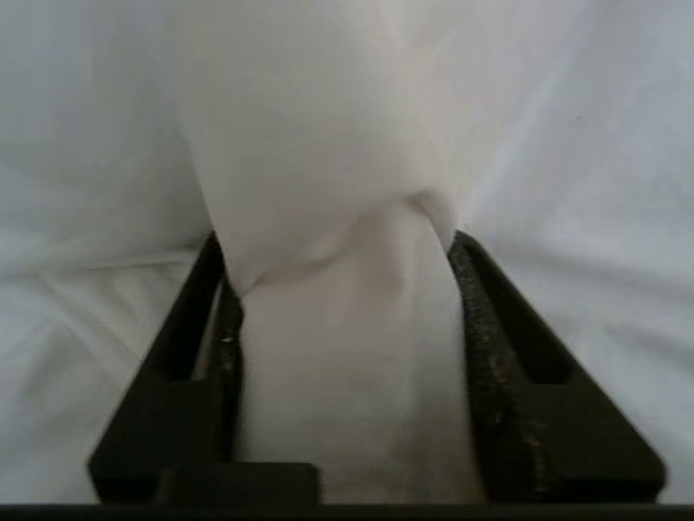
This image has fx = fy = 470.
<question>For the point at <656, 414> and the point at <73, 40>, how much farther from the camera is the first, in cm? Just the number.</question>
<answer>5.3</answer>
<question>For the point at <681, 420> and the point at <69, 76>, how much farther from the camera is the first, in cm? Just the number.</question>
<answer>6.0</answer>
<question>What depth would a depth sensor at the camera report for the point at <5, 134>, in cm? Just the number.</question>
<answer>12.8</answer>
